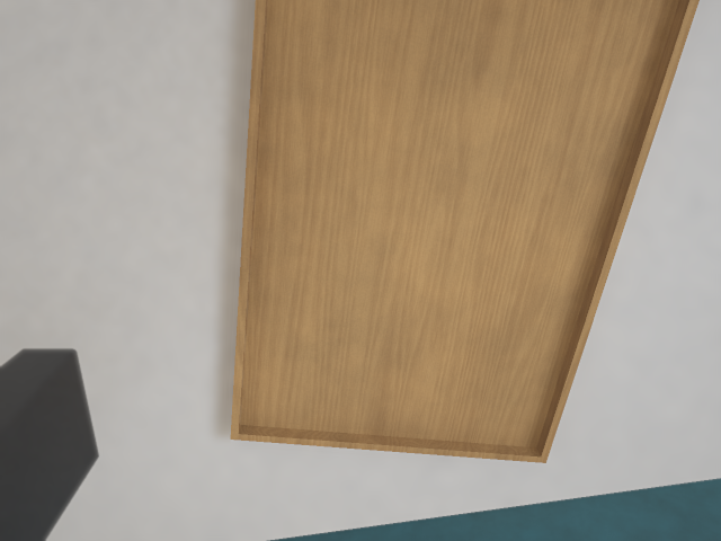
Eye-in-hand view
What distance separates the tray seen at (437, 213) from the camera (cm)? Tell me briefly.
The distance from the camera to the tray seen at (437, 213) is 26.7 cm.

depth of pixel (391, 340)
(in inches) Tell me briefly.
The camera sees pixel (391, 340) at a depth of 11.5 in.

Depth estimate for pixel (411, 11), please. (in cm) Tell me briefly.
Pixel (411, 11) appears at a camera distance of 23.2 cm.

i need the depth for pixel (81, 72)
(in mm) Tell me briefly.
Relative to the camera, pixel (81, 72) sits at a depth of 238 mm.

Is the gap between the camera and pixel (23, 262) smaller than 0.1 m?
Nope

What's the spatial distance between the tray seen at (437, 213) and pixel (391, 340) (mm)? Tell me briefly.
As the crow flies, the tray seen at (437, 213) to pixel (391, 340) is 74 mm.

